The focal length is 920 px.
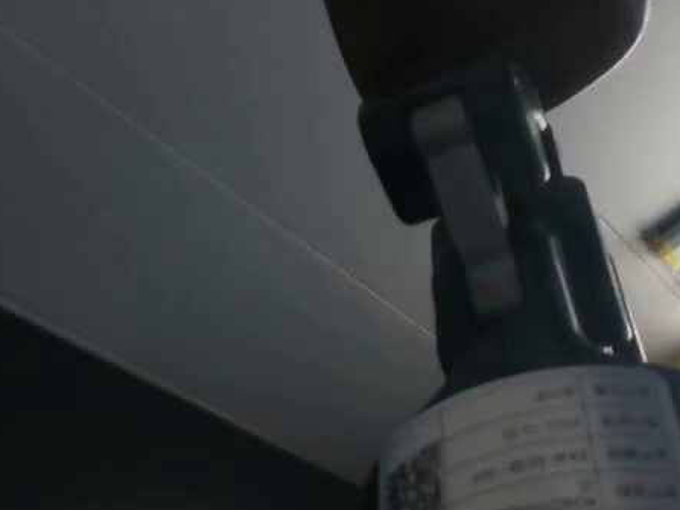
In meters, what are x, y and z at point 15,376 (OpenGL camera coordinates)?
(-0.536, -0.201, -1.578)

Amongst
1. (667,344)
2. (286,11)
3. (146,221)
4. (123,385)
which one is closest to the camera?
(286,11)

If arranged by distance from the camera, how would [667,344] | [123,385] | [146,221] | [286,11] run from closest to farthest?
[286,11]
[146,221]
[123,385]
[667,344]

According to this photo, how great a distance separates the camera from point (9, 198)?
148.0 cm

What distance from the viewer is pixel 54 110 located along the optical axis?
4.587ft

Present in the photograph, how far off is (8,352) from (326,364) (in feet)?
1.894

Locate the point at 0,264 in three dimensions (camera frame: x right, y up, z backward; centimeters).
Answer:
(-55.3, -1.4, -155.1)

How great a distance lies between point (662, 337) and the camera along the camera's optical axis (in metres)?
1.867

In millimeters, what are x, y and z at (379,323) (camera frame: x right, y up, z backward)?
(76, -131, -1772)

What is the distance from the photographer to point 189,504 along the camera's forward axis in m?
1.736

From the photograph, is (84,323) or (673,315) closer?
(84,323)

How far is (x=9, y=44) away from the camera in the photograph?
4.355ft

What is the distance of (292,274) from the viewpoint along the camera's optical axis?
1.663 metres

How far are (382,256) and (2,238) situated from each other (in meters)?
0.635

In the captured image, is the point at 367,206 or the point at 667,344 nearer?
the point at 367,206

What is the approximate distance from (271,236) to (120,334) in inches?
13.17

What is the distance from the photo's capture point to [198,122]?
1.445 meters

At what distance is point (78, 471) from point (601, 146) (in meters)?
1.045

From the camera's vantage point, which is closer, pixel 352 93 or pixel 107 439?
pixel 352 93

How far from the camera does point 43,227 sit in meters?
1.521

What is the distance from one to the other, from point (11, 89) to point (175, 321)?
51.6 centimetres

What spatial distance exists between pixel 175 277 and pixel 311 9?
538 mm

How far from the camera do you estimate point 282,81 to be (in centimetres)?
142.3
